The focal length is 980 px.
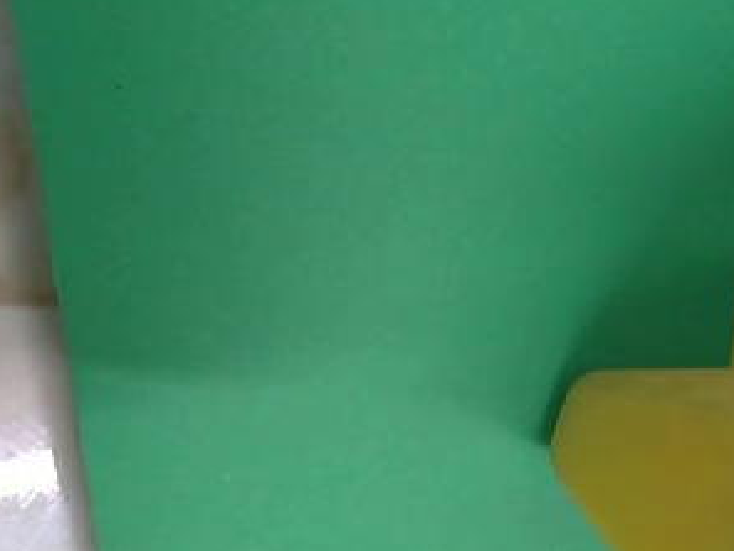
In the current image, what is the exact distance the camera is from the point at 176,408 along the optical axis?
0.387ft

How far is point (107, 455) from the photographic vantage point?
0.386ft

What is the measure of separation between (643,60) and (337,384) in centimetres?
5.3

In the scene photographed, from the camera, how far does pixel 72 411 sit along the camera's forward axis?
12.1 centimetres

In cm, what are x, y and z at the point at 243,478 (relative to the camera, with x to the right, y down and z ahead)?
(-1.6, 2.6, 12.4)

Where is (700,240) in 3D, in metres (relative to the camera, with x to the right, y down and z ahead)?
(0.042, -0.004, 0.130)

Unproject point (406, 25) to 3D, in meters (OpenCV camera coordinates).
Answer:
(0.004, -0.028, 0.110)

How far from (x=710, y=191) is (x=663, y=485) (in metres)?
0.039

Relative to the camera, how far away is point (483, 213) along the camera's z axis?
0.119m

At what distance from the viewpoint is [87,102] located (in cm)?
10.0

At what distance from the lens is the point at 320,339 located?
120 mm

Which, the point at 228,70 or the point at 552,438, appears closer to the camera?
the point at 228,70

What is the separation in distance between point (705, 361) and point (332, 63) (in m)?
0.065

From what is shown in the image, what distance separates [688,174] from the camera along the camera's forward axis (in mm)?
124

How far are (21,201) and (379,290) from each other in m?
0.044

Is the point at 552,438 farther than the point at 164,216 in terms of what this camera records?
Yes

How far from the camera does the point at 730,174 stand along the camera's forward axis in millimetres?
127

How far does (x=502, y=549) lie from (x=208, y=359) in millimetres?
50

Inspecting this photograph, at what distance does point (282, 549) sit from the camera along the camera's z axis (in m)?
0.128

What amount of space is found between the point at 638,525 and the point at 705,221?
0.132 ft
